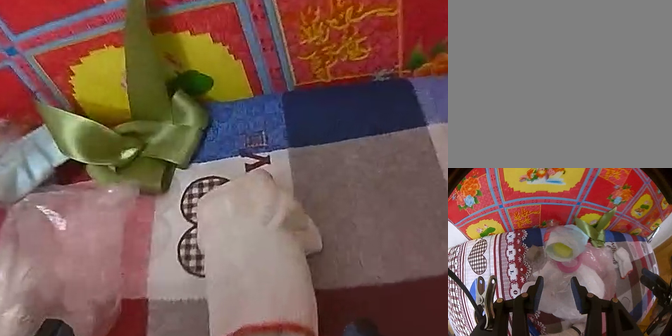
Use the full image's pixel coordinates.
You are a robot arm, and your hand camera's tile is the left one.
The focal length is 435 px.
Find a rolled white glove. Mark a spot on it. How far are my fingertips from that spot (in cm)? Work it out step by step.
Where the fingertips would meet: at (215, 328), depth ≈ 12.9 cm
Rolled white glove: at (260, 280), depth ≈ 16.2 cm
Forward = object depth - fingertip depth = 16.2 - 12.9 = 3.3 cm
Right of the fingertips ≈ 1.7 cm
Down from the fingertips ≈ -1.0 cm
Straight-line distance = sqrt(forward^2 + right^2 + down^2) = sqrt(3.3^2 + 1.7^2 + (-1.0)^2) = 3.8 cm
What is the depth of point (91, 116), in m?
0.286
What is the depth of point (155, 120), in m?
0.250
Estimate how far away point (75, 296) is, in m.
0.191
